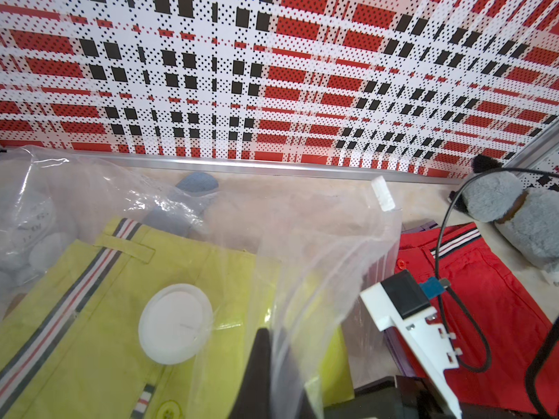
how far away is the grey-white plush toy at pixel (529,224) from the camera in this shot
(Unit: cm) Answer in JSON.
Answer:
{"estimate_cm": 48.4}
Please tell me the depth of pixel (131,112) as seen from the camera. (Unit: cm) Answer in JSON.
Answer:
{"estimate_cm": 41.3}
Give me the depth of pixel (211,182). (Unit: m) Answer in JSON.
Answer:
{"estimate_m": 0.411}
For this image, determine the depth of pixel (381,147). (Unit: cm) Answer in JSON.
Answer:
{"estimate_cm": 59.1}
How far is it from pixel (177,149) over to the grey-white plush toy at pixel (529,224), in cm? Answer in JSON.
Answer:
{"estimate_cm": 72.2}
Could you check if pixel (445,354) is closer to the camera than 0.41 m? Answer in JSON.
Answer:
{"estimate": true}
